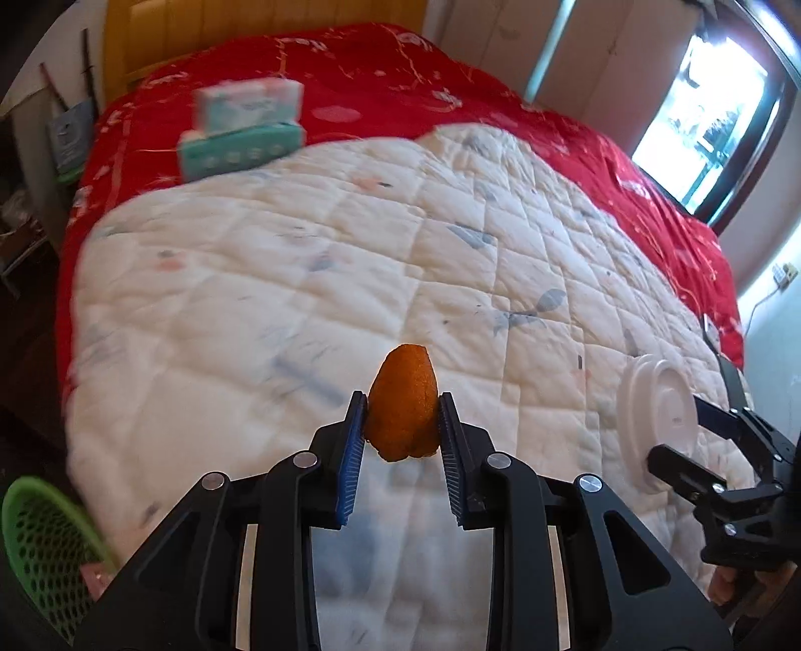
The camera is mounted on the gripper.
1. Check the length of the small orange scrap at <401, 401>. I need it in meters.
0.04 m.
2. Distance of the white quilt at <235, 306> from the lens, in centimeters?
Approximately 17 cm.
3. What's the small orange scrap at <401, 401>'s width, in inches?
roughly 1 in
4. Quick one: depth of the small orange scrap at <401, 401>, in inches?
It's roughly 4 in from the lens.
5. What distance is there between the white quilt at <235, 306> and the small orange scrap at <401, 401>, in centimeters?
Roughly 13 cm.
